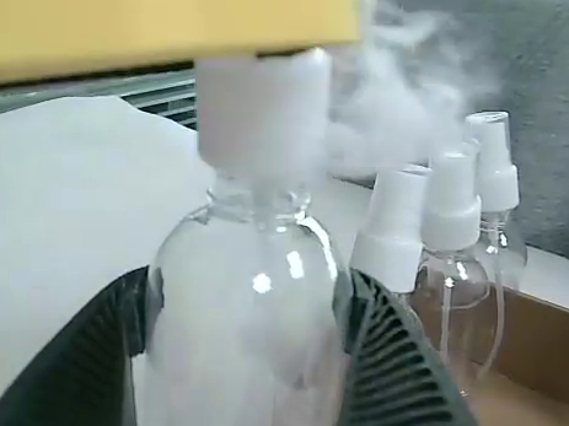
As seen in the photo, which lies farther from the camera: pixel (153, 368) or pixel (36, 177)?
Answer:
Pixel (36, 177) is the more distant one.
Which is nearer to us in this shot, pixel (565, 100) or pixel (333, 19)?
Answer:
Should be pixel (333, 19).
Please report the distance between the lens and pixel (19, 135). A rough figure will do.
Answer:
583 millimeters or so.
Could you tell me how far apart pixel (223, 205) and pixel (36, 177) really are? A rough figure will do.
Answer:
~435 millimeters
How much distance lies between pixel (565, 100) and pixel (333, 19), point to point? A rough figure will do.
Answer:
Best guess: 425 millimeters.
Q: distance between pixel (153, 368) and pixel (19, 135)? A rough figure will do.
Answer:
Straight line: 541 millimeters.
For this image, determine the depth of pixel (223, 205). A rough figure will do.
Answer:
Roughly 114 millimeters from the viewpoint.
How far is pixel (257, 106) from me, looking through this camera? A rough figure will do.
Answer:
94 millimeters or so.
